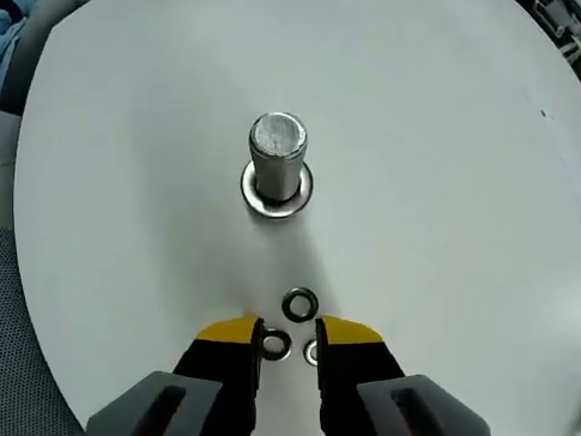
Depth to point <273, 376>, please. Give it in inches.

4.7 in

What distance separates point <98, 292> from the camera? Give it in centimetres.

12.0 cm

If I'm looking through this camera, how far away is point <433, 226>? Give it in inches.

5.6 in

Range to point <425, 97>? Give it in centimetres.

16.2 cm

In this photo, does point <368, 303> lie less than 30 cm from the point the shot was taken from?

Yes

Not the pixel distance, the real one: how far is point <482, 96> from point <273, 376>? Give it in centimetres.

28.6 cm

